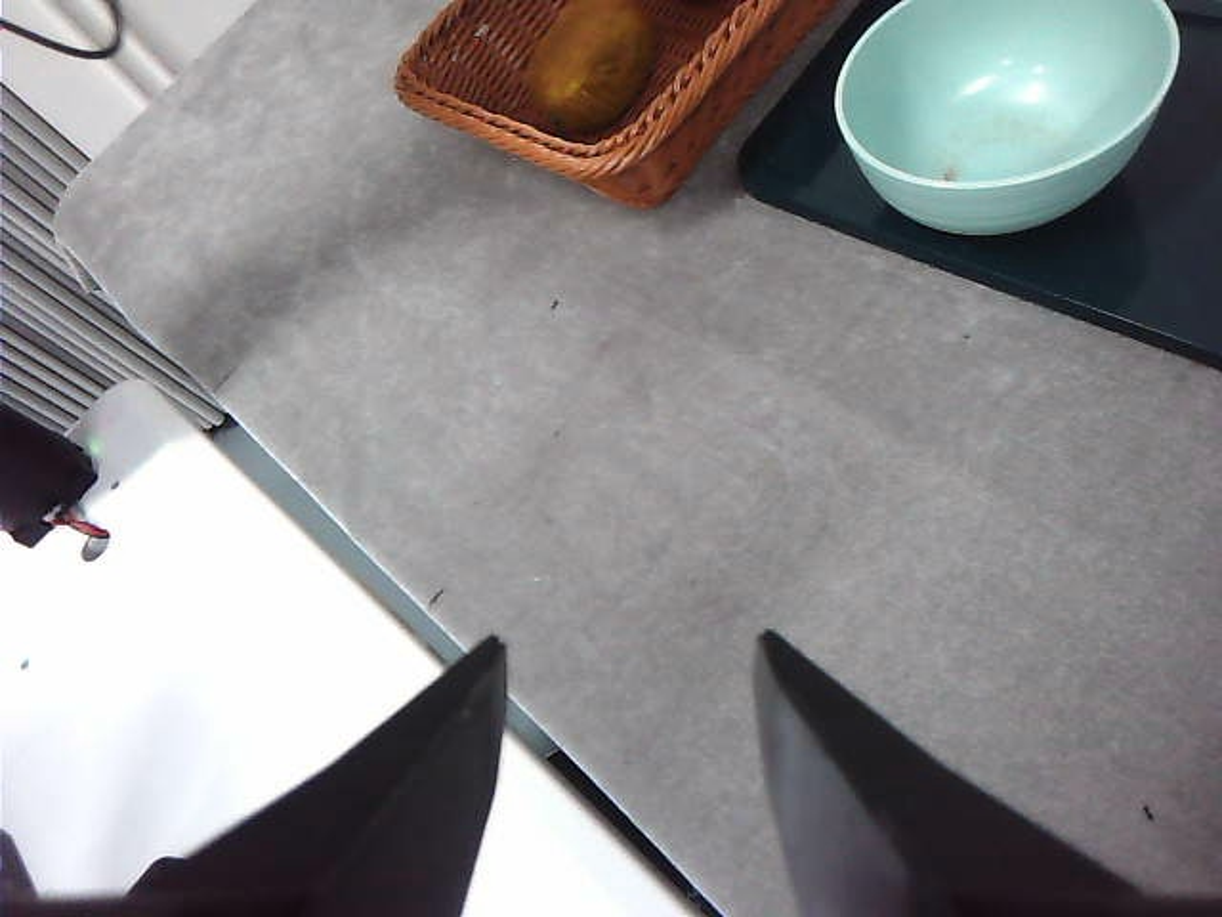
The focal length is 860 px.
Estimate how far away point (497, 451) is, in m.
0.406
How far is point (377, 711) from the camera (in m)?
0.366
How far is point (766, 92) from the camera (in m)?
0.454
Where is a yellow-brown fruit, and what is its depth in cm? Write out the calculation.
Position in the image: (589, 63)
Opposite edges: (527, 66), (652, 66)
Size in the image = 652 - 527 = 125 px
Real size: about 6.5 cm
Distance from the camera = focal length * real size / size in the image = 860 * 6.5 / 125 = 44.7 cm
